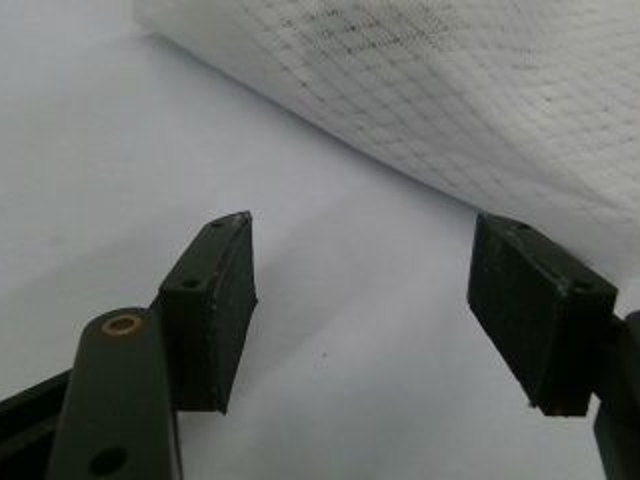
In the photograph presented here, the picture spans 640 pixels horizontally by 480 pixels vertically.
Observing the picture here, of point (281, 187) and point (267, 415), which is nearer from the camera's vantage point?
point (267, 415)

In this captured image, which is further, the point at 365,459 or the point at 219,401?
the point at 365,459

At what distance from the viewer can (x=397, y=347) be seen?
0.455ft

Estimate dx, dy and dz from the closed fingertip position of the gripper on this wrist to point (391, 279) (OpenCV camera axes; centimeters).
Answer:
(1.4, 1.1, 3.6)

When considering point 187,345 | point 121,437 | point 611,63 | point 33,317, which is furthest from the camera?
point 611,63

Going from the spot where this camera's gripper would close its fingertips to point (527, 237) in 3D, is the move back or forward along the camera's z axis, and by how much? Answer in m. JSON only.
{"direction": "back", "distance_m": 0.022}

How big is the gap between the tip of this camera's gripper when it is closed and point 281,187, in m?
0.050

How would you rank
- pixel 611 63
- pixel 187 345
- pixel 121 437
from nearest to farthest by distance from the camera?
1. pixel 121 437
2. pixel 187 345
3. pixel 611 63

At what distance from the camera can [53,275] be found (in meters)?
0.122

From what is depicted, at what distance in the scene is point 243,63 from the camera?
0.501ft

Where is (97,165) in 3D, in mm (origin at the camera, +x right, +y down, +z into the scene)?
(-71, -24, 138)

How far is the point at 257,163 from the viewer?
0.152 meters

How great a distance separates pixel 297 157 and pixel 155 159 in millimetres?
48

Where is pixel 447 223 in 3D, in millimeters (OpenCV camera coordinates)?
(47, -6, 162)

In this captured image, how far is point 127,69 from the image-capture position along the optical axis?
0.154 metres

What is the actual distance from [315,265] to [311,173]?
3.5 cm

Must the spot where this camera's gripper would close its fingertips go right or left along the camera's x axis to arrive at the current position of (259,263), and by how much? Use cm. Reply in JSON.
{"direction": "left", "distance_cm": 2.9}

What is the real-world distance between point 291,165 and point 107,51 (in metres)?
0.078

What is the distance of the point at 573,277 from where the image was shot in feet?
0.242

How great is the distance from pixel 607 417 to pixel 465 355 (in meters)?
0.075

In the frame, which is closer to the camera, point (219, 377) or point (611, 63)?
point (219, 377)

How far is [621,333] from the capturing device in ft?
0.227

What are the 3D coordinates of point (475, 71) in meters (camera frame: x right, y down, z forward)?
(0.048, -0.053, 0.134)

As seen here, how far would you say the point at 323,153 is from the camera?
0.527ft

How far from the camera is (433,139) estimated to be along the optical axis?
0.146 meters

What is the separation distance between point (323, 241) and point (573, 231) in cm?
8.4

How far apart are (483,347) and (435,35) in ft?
0.334
